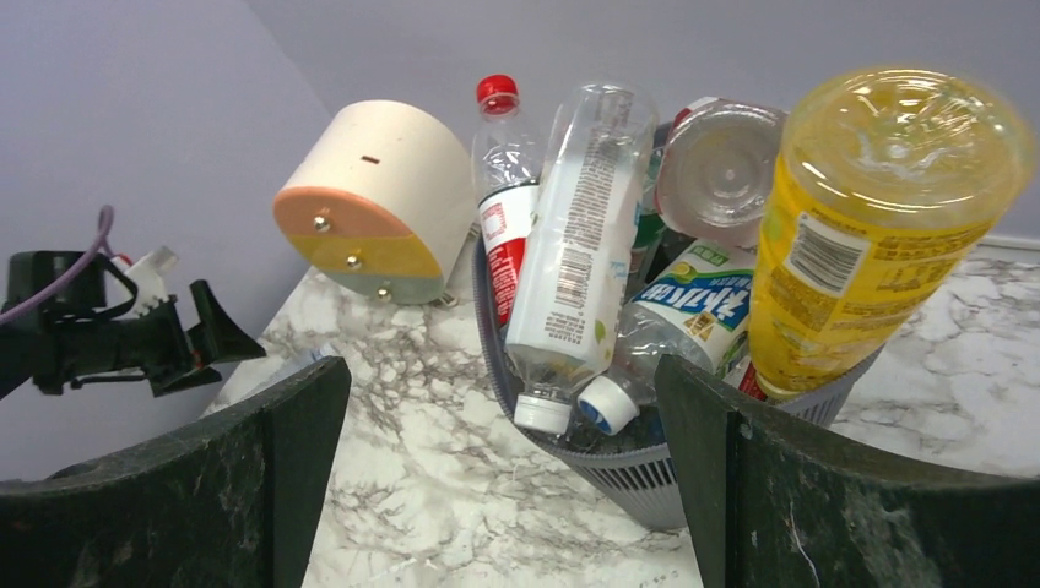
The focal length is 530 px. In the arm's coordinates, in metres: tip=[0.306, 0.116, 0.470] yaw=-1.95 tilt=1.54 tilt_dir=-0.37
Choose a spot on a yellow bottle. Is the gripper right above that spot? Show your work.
Yellow bottle: at (908, 159)
Going straight down, the gripper lands: below the picture
Gap right in the picture ≈ 0.126 m
Gap up in the picture ≈ 0.051 m
Picture right, in the arm's axes = (cos(yaw), sin(yaw)) = (cos(-1.95), sin(-1.95)) = (-0.370, -0.929)
Picture up, in the arm's axes = (-sin(yaw), cos(yaw)) = (0.929, -0.370)
Move = gap right * picture right + gap up * picture up = 0.126 * (-0.370, -0.929) + 0.051 * (0.929, -0.370) = (0.001, -0.136) m
Target = tip + move = (0.306, 0.116) + (0.001, -0.136) = (0.307, -0.020) m
Distance to move = sqrt(0.001^2 + (-0.136)^2) = 0.136 m
Lined up (within 0.02 m)? 0.136 >= 0.02, so no
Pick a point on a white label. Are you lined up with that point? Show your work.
White label: at (698, 294)
Going straight down, the gripper lands: below the picture
Gap right in the picture ≈ 0.068 m
Gap up in the picture ≈ 0.111 m
Picture right, in the arm's axes = (cos(yaw), sin(yaw)) = (cos(-1.95), sin(-1.95)) = (-0.370, -0.929)
Picture up, in the arm's axes = (-sin(yaw), cos(yaw)) = (0.929, -0.370)
Move = gap right * picture right + gap up * picture up = 0.068 * (-0.370, -0.929) + 0.111 * (0.929, -0.370) = (0.078, -0.104) m
Target = tip + move = (0.306, 0.116) + (0.078, -0.104) = (0.384, 0.012) m
Distance to move = sqrt(0.078^2 + (-0.104)^2) = 0.130 m
Lined up (within 0.02 m)? 0.130 >= 0.02, so no
